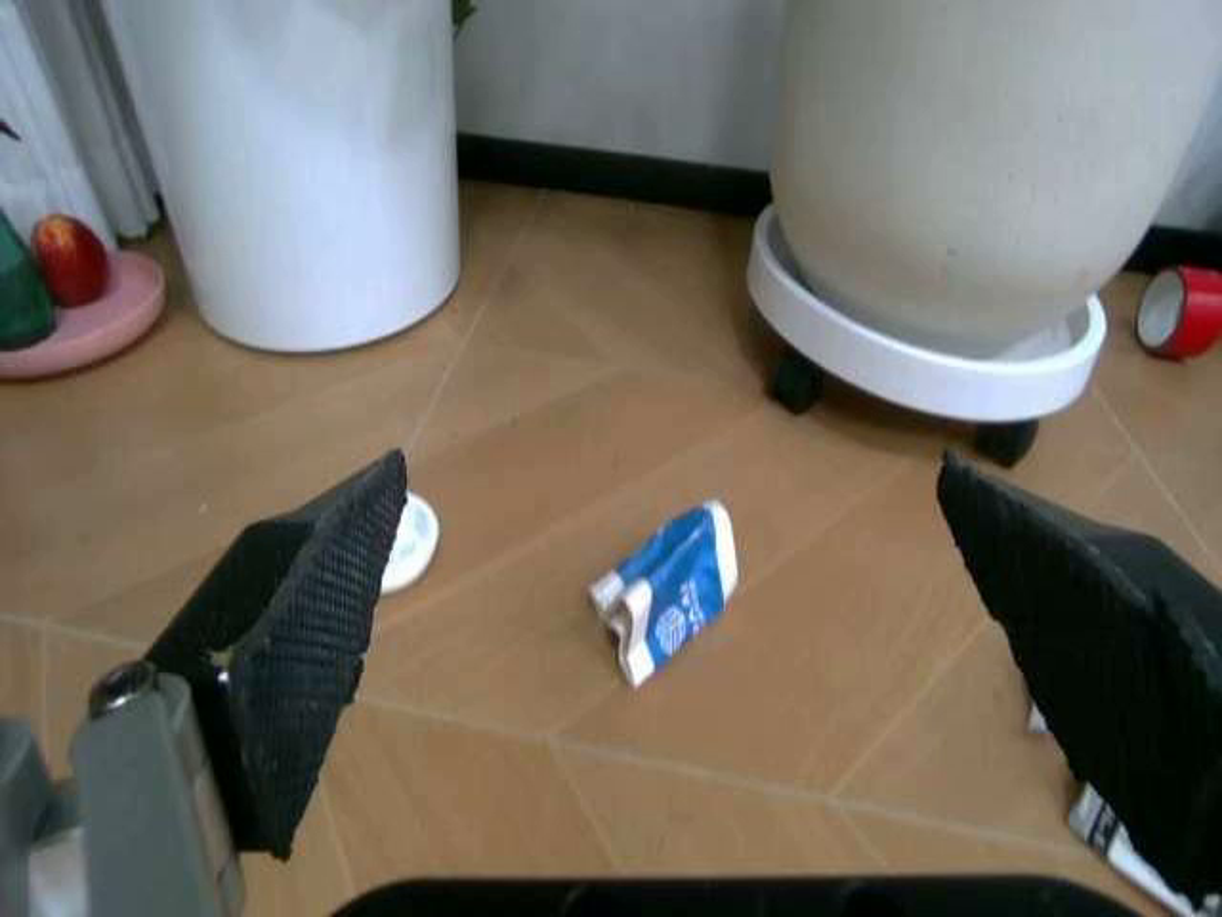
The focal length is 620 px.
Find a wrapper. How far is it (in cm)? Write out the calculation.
Position in the image: (669, 593)
Endpoints: (614, 637), (734, 536)
Size in pixels = √((734 − 614)² + (637 − 536)²) = 157 px
Physical size ≈ 11.9 cm
Depth = focal length × physical size ÷ size in pixels = 620 × 11.9 ÷ 157 = 47.0 cm
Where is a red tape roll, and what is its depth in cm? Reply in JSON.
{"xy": [1182, 308], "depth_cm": 78.3}
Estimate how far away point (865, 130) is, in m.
0.56
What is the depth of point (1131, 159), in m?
0.50
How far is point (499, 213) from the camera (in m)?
1.03
